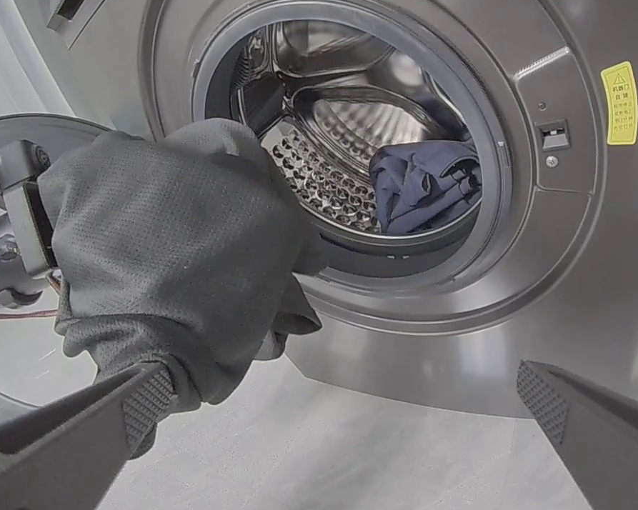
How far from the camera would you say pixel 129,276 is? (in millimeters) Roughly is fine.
~132 millimeters
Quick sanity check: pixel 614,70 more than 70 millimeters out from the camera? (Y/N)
Y
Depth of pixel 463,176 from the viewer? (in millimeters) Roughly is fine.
~472 millimeters
